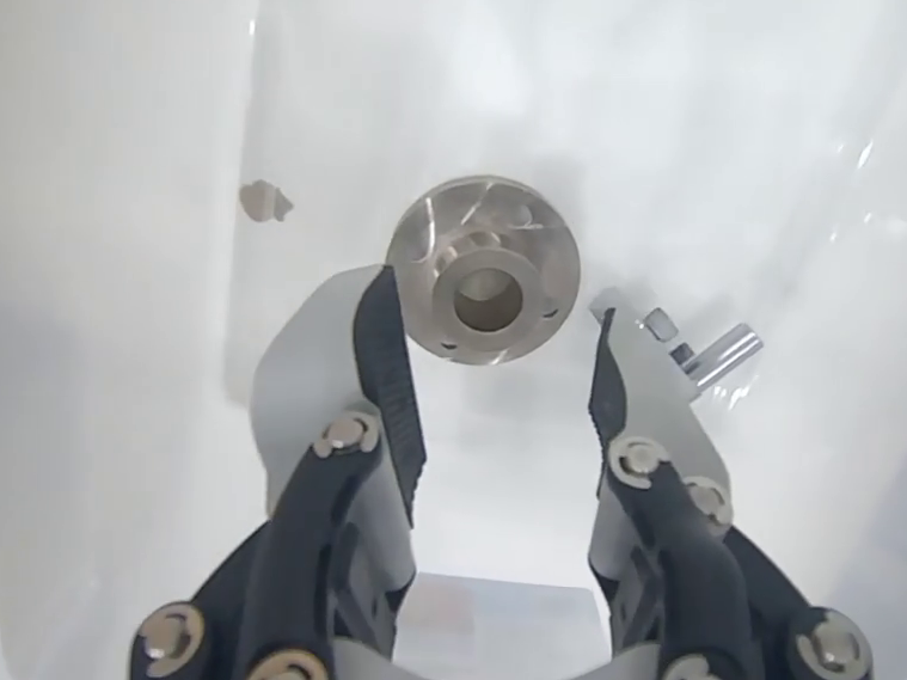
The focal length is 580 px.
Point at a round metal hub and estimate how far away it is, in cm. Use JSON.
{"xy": [484, 259], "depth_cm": 14.8}
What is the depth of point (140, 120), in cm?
14.5
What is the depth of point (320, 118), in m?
0.150
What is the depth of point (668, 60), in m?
0.150
